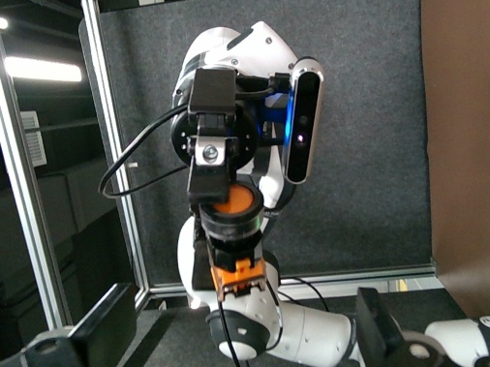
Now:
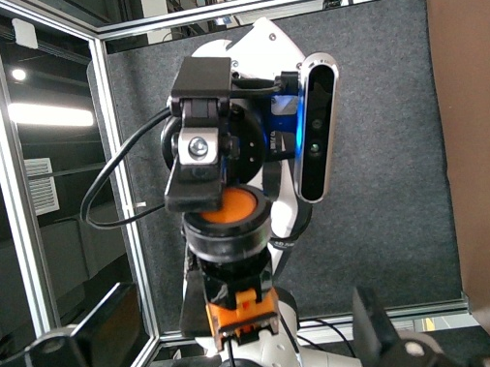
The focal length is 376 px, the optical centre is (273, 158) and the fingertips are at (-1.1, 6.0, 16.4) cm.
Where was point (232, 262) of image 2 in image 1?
[234, 240]
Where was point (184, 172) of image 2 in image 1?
[199, 171]
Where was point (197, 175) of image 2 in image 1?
[208, 173]
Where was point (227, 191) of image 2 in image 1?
[231, 187]
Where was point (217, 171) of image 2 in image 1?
[224, 171]
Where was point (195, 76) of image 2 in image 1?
[206, 91]
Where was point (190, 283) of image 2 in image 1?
[197, 250]
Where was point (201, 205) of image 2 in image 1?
[214, 199]
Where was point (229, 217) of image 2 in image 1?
[234, 208]
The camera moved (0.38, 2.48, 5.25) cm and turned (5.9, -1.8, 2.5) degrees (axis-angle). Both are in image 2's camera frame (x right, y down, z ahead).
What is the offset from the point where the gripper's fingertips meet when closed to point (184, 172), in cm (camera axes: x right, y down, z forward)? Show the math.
Match in image 1: (199, 171)
Lens distortion: small
Without the rotation = (199, 171) rotated by (-5.9, 1.8, -2.5) degrees = (212, 213)
Disparity in y = 213 - 172 = 41 px
Pixels from centre = 213 - 158 = 55 px
Depth = (focal length × move down - pixels from centre × move ahead) / disparity = (376 × 2.48 - 55 × 5.25) / 41 = (932.48 - 288.75) / 41 = 643.73 / 41 = 15.7 cm
Right of the camera = (x - centre x) × depth / focal length = (184 - 273) × 15.7 / 376 = -3.7 cm
Down from the camera = (y - centre y) × depth / focal length = (172 - 158) × 15.7 / 376 = 0.6 cm
Offset = (right, down, depth) - fingertips = (-3.7, 0.6, 15.7) - (-1.1, 6.0, 16.4) = (-2.6, -5.4, -0.7) cm
Would closing now pinch that exact spot? no
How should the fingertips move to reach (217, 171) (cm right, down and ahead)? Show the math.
Match in image 1: (224, 171)
Lens distortion: small
Without the rotation = (224, 171) rotated by (-5.9, 1.8, -2.5) degrees = (237, 212)
Disparity in y = 212 - 171 = 41 px
Pixels from centre = 212 - 158 = 54 px
Depth = (focal length × move down - pixels from centre × move ahead) / disparity = (376 × 2.48 - 54 × 5.25) / 41 = (932.48 - 283.5) / 41 = 648.98 / 41 = 15.8 cm
Right of the camera = (x - centre x) × depth / focal length = (217 - 273) × 15.8 / 376 = -2.4 cm
Down from the camera = (y - centre y) × depth / focal length = (171 - 158) × 15.8 / 376 = 0.5 cm
Offset = (right, down, depth) - fingertips = (-2.4, 0.5, 15.8) - (-1.1, 6.0, 16.4) = (-1.3, -5.5, -0.6) cm
Would closing now pinch that exact spot? no
